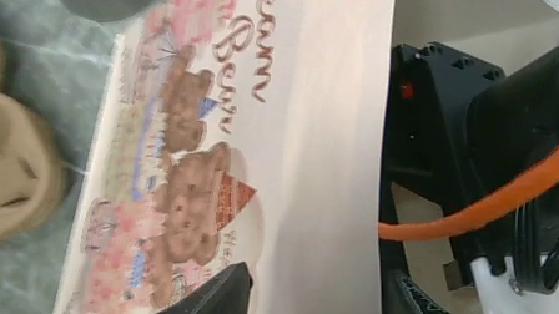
gripper advance to level with the paper bag @ 240,135 - 0.057 m.
the paper bag @ 240,135 offset left or right - Left: 0.030 m.
